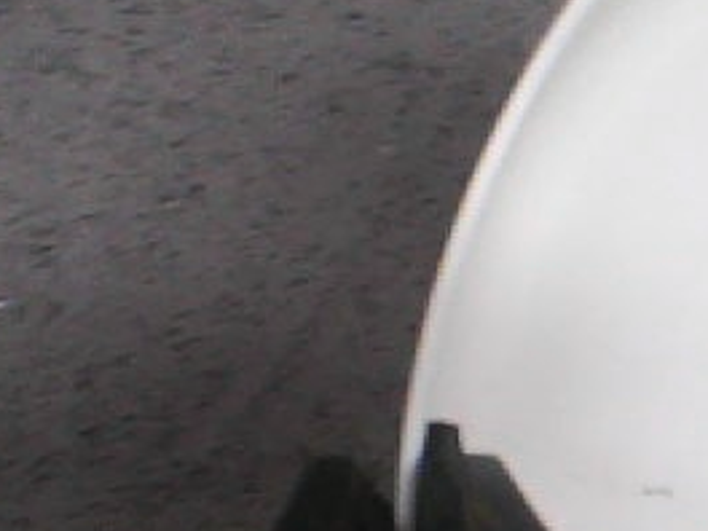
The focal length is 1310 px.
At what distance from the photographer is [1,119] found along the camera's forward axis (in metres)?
0.295

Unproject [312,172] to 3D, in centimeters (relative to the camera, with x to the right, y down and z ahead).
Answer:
(-1.0, -2.2, 30.8)

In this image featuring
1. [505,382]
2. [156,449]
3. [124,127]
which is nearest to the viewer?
[505,382]

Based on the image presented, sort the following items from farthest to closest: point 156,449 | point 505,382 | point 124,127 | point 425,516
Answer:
point 124,127 > point 156,449 > point 505,382 > point 425,516

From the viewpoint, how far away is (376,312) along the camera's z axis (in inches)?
11.74

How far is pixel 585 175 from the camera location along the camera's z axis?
16.0 cm

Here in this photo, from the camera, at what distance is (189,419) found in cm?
28.0

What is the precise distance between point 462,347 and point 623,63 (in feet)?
0.136

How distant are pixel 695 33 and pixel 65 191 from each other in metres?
0.167

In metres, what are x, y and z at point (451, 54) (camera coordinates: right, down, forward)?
(0.025, -0.053, 0.328)

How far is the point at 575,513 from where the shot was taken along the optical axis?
6.21 inches

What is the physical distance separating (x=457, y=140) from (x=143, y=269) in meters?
0.083

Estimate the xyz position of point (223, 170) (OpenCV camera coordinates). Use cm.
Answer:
(-3.0, -2.2, 30.3)

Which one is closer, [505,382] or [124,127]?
[505,382]

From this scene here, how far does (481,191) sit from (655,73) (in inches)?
1.21

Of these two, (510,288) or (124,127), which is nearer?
(510,288)

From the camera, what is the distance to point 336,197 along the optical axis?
1.006 feet

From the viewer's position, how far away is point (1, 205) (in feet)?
0.945

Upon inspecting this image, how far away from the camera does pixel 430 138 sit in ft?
1.043

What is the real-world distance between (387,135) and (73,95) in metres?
0.074

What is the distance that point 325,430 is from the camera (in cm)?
28.5

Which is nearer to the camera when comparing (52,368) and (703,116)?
(703,116)

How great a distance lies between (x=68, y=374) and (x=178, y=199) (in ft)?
0.154
